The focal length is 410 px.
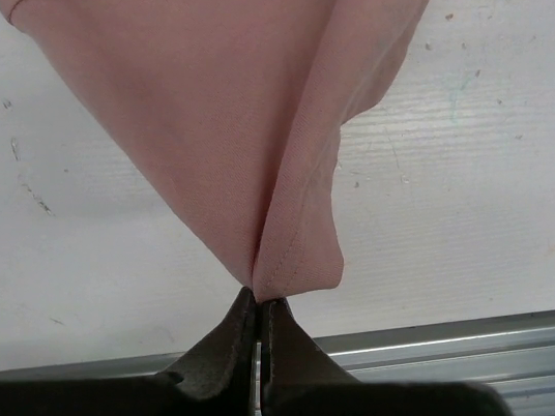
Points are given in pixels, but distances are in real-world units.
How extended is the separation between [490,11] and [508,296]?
17.4 cm

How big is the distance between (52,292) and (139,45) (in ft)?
0.516

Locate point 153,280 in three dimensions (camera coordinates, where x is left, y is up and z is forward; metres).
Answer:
(0.075, -0.044, 0.245)

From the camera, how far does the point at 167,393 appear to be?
0.114ft

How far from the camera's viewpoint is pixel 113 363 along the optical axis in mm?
272

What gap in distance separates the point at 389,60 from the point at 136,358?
0.791 feet

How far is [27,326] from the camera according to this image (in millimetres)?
258

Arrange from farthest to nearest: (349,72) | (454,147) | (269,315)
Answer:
(454,147) → (349,72) → (269,315)

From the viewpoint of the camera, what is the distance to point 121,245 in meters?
0.235

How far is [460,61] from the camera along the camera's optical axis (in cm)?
19.8

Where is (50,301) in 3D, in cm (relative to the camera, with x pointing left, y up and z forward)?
(14.1, -5.8, 25.0)

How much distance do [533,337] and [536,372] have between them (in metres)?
0.035

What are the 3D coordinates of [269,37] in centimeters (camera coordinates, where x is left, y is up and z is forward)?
(0.4, 8.1, 19.5)

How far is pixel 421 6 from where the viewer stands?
0.603 ft

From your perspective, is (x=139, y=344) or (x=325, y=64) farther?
(x=139, y=344)

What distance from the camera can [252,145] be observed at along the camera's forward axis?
8.19 inches

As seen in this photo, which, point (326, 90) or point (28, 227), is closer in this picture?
point (326, 90)

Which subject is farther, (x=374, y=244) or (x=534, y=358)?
(x=534, y=358)

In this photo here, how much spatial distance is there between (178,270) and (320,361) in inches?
6.98

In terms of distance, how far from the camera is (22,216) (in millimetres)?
226

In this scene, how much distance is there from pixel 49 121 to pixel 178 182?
72mm

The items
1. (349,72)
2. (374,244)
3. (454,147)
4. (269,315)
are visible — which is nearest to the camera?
(269,315)

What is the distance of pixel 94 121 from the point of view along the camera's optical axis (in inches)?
8.13
